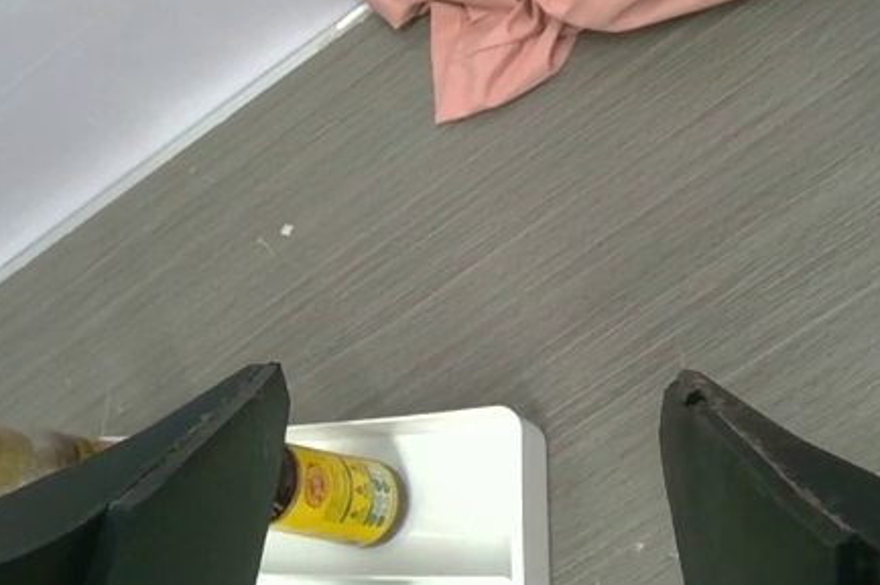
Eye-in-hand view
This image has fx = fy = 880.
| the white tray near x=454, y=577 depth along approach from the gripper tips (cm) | 8 |
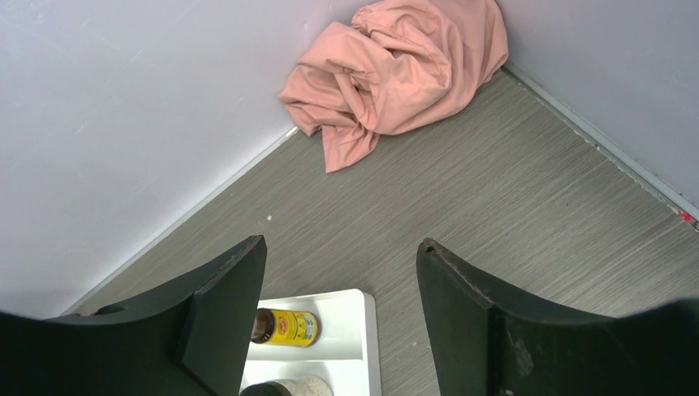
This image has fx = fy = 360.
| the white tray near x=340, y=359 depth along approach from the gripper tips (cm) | 5 |
